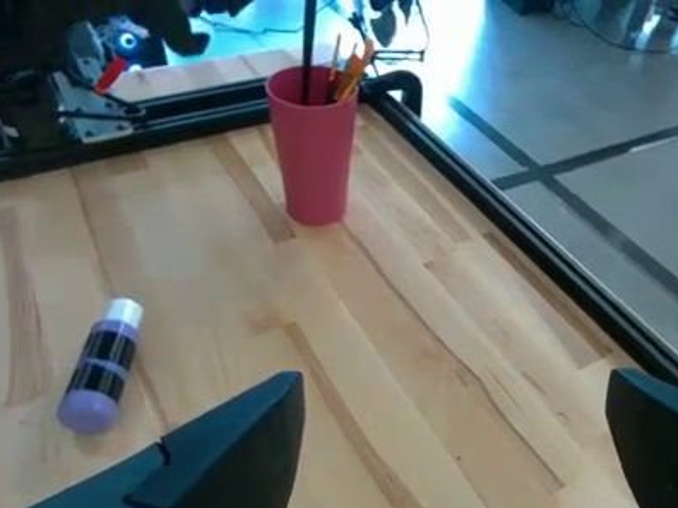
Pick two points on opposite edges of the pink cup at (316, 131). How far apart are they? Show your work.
Actual size ≈ 12.8 cm
Opposite edges: (310, 80), (329, 223)
Size in pixels = √((329 − 310)² + (223 − 80)²) = 144 px
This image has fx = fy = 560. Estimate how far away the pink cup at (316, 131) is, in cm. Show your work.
Distance = focal length × actual size / size in pixels = 560 × 12.8 / 144 = 49.8 cm
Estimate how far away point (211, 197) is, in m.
0.557
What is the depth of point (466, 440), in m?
0.399
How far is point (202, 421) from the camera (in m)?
0.081
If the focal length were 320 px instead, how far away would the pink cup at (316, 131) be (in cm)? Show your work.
Distance = focal length × actual size / size in pixels = 320 × 12.8 / 144 = 28.4 cm
